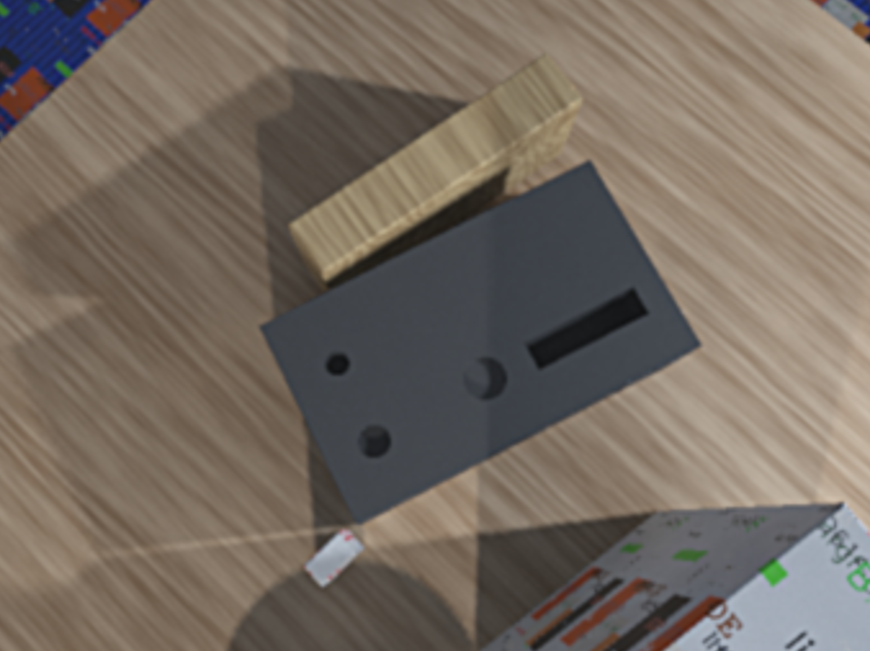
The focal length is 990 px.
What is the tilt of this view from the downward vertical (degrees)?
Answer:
11 deg
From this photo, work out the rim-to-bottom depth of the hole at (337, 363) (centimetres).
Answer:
0.9 centimeters
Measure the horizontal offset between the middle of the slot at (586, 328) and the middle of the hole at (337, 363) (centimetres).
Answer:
10.5 centimeters
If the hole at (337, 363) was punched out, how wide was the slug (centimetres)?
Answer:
1.1 centimeters
